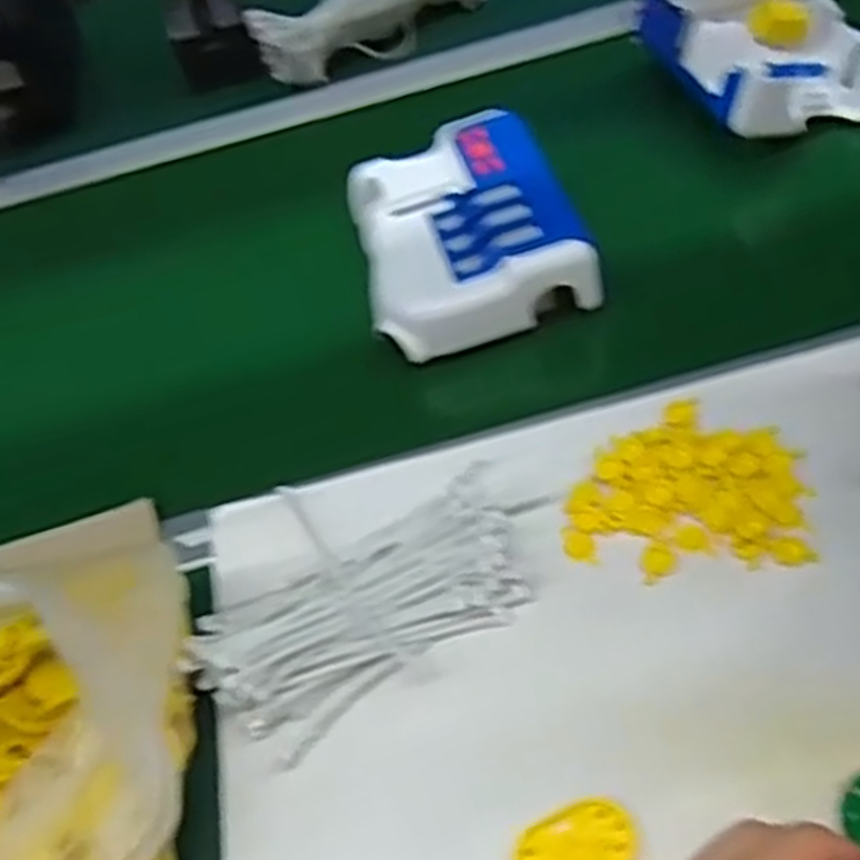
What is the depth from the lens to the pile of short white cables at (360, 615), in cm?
52.0
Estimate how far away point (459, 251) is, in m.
0.644
